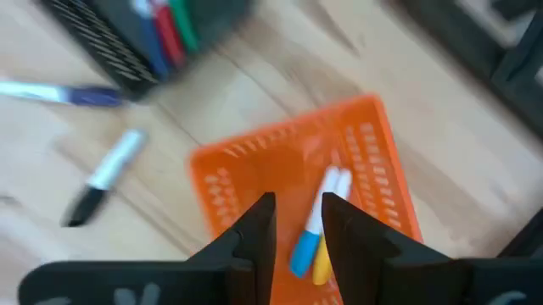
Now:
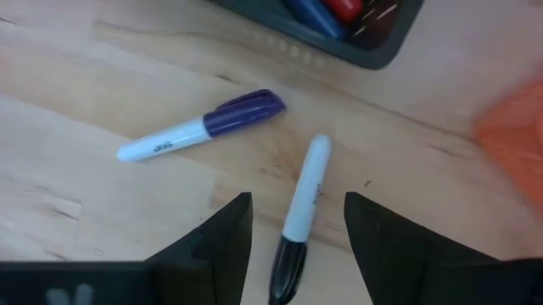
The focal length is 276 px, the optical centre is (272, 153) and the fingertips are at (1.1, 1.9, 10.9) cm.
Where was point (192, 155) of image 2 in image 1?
[53, 109]
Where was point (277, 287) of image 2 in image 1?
[77, 216]
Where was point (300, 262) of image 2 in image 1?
[95, 203]
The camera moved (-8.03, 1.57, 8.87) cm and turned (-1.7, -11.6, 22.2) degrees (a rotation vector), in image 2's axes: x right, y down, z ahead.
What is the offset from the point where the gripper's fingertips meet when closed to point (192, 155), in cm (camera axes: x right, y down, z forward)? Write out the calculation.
In image 1: (53, 109)
Lens distortion: too large to triangulate
Depth by eye ≈ 14.3 cm
Right of the camera = (x - centre x) × depth / focal length = (192 - 272) × 14.3 / 276 = -4.1 cm
Down from the camera = (y - centre y) × depth / focal length = (155 - 153) × 14.3 / 276 = 0.1 cm
Offset = (right, down, depth) - fingertips = (-4.1, 0.1, 14.3) - (1.1, 1.9, 10.9) = (-5.2, -1.8, 3.4) cm
Would closing now pinch that exact spot? no
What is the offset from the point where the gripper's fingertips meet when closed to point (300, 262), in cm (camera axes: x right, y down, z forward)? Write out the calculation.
In image 1: (95, 203)
Lens distortion: small
Corrected for the turn = (95, 203) rotated by (1.7, 11.6, -22.2) degrees = (192, 238)
Shift in x = 192 - 300 = -108 px
Pixels from centre = 192 - 272 = -80 px
Depth = (focal length × move right - pixels from centre × move ahead) / shift = (276 × (-8.03) - (-80) × 8.87) / (-108) = (-2216.28 - (-709.6)) / (-108) = -1506.68 / (-108) = 14.0 cm
Right of the camera = (x - centre x) × depth / focal length = (300 - 272) × 14.0 / 276 = 1.4 cm
Down from the camera = (y - centre y) × depth / focal length = (262 - 153) × 14.0 / 276 = 5.5 cm
Offset = (right, down, depth) - fingertips = (1.4, 5.5, 14.0) - (1.1, 1.9, 10.9) = (0.3, 3.6, 3.1) cm
Would closing now pinch that exact spot? no
